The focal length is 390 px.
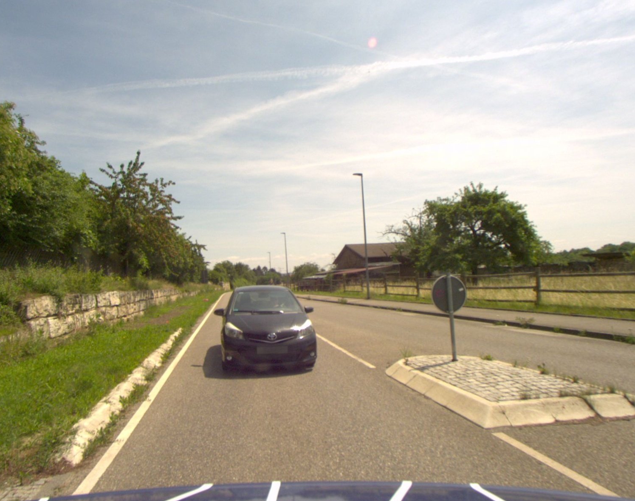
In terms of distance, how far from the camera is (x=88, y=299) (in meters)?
11.0

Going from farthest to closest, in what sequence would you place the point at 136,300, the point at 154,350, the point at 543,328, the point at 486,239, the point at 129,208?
the point at 486,239 → the point at 129,208 → the point at 136,300 → the point at 543,328 → the point at 154,350

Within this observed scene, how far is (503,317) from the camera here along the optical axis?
13.7 m

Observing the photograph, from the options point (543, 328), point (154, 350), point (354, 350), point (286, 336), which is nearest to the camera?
point (286, 336)

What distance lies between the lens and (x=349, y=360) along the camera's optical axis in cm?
792

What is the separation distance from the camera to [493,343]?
993 centimetres

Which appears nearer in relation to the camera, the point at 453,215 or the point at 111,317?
the point at 111,317

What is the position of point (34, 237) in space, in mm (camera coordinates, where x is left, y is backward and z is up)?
(7796, -9941, 372)

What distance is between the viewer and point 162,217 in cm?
1895

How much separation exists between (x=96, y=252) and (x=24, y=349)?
10558 mm

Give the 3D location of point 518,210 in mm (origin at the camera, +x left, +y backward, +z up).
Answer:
(-14013, -29565, 2663)

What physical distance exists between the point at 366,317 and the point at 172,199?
11.8 metres

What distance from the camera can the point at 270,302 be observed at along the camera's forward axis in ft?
26.5

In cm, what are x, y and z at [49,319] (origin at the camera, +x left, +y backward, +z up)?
(657, -869, -168)

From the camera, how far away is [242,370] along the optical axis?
5.91 m

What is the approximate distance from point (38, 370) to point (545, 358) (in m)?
9.65

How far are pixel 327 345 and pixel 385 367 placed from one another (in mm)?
2760

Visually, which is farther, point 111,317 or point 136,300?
point 136,300

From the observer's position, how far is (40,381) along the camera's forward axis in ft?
18.6

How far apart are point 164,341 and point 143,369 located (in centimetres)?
310

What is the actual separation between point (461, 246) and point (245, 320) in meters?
28.6

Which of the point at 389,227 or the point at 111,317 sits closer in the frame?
the point at 111,317

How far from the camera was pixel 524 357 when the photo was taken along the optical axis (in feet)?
26.8
